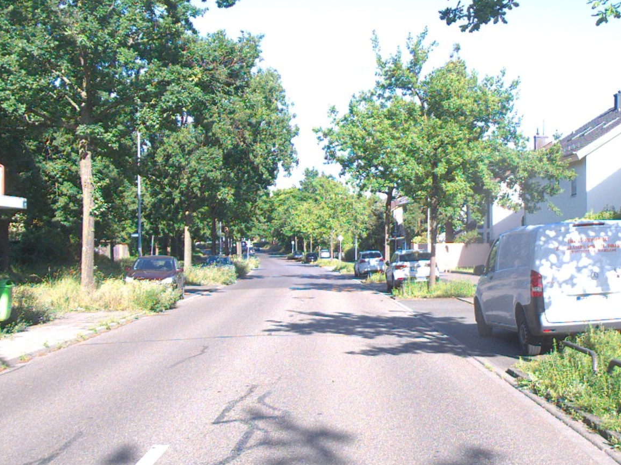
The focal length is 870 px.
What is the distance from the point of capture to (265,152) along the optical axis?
42.9 metres

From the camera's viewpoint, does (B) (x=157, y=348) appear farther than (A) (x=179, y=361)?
Yes

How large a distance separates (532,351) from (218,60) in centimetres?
1403

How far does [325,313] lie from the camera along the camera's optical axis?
874 inches

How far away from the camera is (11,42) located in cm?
2230

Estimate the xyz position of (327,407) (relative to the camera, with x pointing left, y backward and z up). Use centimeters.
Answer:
(-17, -872, -168)

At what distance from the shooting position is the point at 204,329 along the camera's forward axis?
18294 mm

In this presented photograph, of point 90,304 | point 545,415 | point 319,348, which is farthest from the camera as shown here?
point 90,304

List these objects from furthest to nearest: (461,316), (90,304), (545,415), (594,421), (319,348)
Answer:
(90,304) > (461,316) > (319,348) > (545,415) > (594,421)

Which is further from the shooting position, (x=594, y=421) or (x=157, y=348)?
(x=157, y=348)

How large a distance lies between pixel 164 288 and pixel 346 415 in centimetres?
1729

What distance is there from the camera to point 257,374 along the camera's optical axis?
10988 mm

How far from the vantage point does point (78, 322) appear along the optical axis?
788 inches

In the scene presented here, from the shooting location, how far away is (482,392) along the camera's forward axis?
960 centimetres

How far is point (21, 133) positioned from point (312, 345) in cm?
1725

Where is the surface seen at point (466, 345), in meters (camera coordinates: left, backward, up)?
(-2.63, -14.57, -1.82)

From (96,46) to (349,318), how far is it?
9.35 meters

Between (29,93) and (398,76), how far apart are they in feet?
39.5

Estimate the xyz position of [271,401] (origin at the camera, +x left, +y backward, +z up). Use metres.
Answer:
(0.40, -9.05, -1.67)

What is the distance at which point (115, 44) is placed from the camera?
2285 centimetres

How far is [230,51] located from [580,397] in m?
18.0

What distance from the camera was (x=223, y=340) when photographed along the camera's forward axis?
51.3 ft

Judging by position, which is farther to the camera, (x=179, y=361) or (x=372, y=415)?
(x=179, y=361)
